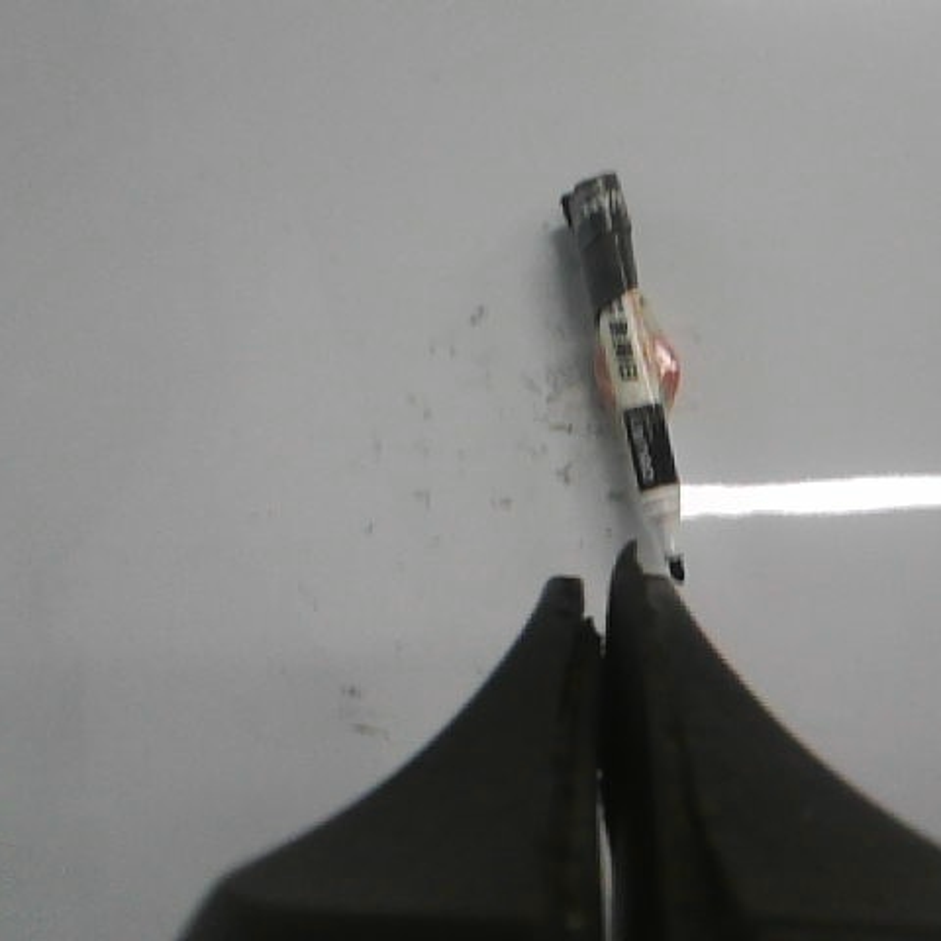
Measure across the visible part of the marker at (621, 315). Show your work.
Real span ≈ 12.3 cm
Edges: (587, 180), (678, 533)
Apparent span = √((678 - 587)² + (533 - 180)²) = 365 px
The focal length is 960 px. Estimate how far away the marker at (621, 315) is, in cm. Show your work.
Depth = focal length × real span / apparent span = 960 × 12.3 / 365 = 32.4 cm
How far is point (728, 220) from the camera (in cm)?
35.5
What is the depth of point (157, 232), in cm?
34.6
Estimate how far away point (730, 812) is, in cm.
6.9
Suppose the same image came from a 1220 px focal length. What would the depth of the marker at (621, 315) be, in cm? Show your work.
Depth = focal length × real span / apparent span = 1220 × 12.3 / 365 = 41.1 cm
